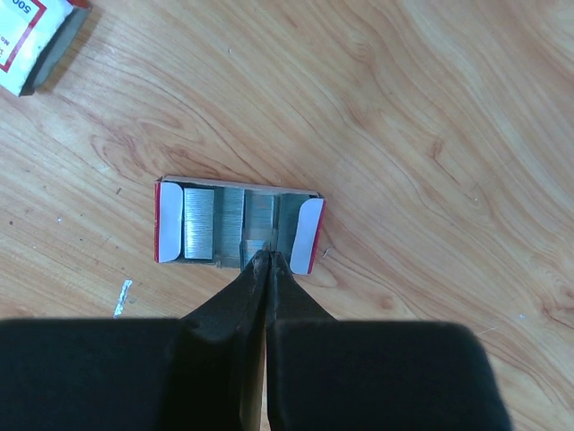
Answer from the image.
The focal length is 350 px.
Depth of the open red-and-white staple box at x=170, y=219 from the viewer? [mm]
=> 148 mm.
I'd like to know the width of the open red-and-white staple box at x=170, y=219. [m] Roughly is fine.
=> 0.04 m.
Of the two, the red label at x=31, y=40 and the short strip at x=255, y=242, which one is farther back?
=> The short strip.
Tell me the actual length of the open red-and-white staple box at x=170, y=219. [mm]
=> 71 mm.
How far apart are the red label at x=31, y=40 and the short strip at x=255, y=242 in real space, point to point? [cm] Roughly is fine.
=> 11 cm.
